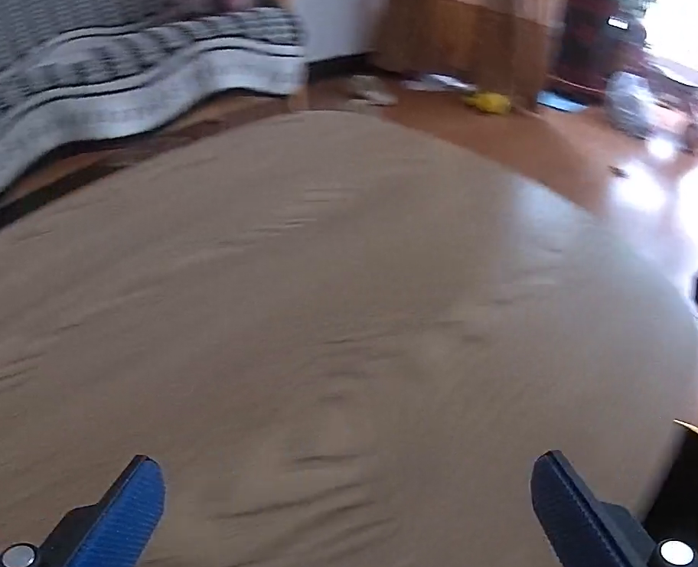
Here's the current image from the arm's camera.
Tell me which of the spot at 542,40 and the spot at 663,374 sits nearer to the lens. The spot at 663,374.
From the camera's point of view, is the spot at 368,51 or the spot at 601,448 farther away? The spot at 368,51.
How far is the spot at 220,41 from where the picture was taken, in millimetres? ~970 mm.
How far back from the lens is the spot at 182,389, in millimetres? ~251 mm.
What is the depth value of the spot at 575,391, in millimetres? ~250 mm.
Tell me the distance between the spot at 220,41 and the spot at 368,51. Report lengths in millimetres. ~1419 mm.
